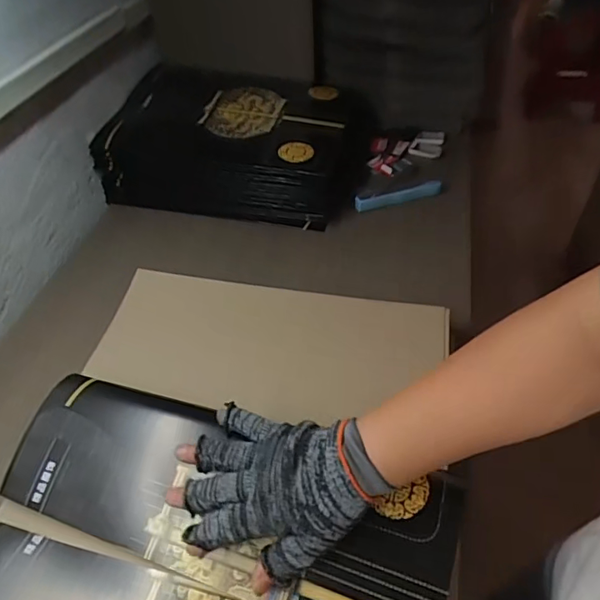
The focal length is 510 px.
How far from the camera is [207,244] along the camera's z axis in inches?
33.54

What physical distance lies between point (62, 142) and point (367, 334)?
54.5 cm

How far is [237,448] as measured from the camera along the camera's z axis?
1.401 feet

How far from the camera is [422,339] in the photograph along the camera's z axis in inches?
24.36

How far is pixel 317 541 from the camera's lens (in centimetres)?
37.5

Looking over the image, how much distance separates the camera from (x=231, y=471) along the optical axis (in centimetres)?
42.2

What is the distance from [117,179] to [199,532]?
0.615 meters

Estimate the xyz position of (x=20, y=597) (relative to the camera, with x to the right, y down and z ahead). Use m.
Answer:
(-0.219, 0.233, 0.397)

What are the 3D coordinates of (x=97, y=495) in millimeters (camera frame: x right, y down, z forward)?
(-180, 173, 449)

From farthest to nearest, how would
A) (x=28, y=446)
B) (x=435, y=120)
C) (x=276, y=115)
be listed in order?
1. (x=435, y=120)
2. (x=276, y=115)
3. (x=28, y=446)

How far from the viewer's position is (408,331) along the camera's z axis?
2.032 feet

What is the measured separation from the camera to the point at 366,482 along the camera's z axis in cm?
37.5

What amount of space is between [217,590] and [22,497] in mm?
195

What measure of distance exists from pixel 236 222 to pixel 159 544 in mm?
514

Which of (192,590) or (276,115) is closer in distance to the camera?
(192,590)

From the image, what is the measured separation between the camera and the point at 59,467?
45.8cm

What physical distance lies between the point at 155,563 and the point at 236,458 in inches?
4.33

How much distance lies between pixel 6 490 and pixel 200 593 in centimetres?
20.3

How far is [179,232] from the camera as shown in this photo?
84.4 cm

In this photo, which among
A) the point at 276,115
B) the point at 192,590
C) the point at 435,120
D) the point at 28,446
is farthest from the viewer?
the point at 435,120

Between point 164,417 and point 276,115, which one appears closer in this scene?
point 164,417

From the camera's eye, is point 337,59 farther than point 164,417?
Yes

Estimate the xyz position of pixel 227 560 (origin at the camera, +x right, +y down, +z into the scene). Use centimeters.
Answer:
(-5.8, 21.1, 41.1)
